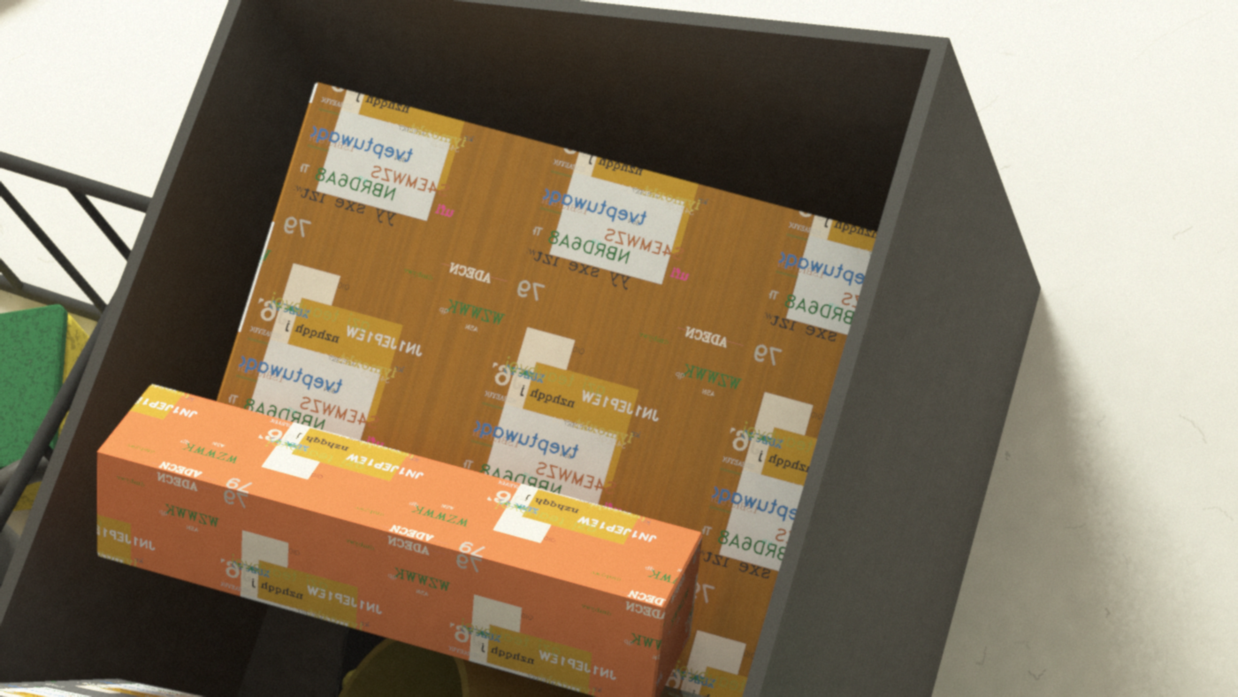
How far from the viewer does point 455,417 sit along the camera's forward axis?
1107mm

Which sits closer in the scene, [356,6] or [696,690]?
[696,690]

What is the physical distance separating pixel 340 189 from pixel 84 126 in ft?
1.03

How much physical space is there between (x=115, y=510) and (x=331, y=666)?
0.19 metres

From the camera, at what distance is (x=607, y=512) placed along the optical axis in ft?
3.51

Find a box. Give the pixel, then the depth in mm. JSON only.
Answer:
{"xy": [558, 334], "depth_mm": 1110}

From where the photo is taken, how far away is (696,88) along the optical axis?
117.4 cm

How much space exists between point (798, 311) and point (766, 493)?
0.06 meters

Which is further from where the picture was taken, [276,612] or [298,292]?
[276,612]

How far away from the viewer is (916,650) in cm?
116.1

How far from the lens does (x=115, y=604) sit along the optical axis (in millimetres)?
1168

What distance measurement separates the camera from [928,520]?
45.44 inches

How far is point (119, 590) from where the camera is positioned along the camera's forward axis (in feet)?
3.84

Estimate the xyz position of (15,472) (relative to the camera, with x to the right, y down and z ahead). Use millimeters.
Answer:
(-205, 42, 1166)

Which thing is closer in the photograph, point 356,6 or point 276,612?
point 356,6

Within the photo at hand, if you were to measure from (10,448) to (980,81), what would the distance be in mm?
393

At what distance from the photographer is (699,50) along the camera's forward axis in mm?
1150

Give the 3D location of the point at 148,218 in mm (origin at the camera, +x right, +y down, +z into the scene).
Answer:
(-160, -44, 1161)
